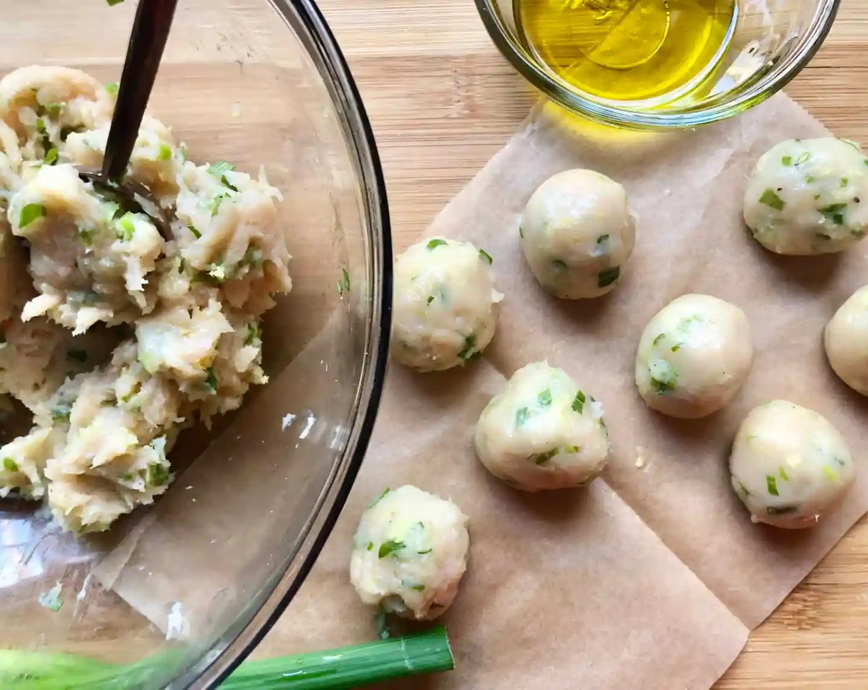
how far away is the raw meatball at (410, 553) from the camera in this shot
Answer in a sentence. Looking through the camera, the raw meatball at (410, 553) is about 356 mm away.
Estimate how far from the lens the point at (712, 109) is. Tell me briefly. The depth of the point at (712, 109) is 369 mm.
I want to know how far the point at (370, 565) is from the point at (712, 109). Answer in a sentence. The actual distance between the point at (370, 565) and the point at (712, 109) is close to 167 mm.
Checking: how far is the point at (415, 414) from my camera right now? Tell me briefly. The scene depth at the point at (415, 414) is 380 mm.
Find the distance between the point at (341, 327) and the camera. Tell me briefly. The scene depth at the point at (341, 327) is 355 mm.
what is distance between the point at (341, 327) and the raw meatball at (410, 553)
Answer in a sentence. Between the point at (341, 327) and the raw meatball at (410, 553), the distance is 67 mm.
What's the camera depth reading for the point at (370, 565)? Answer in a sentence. The camera is separated from the point at (370, 565) by 360 mm.
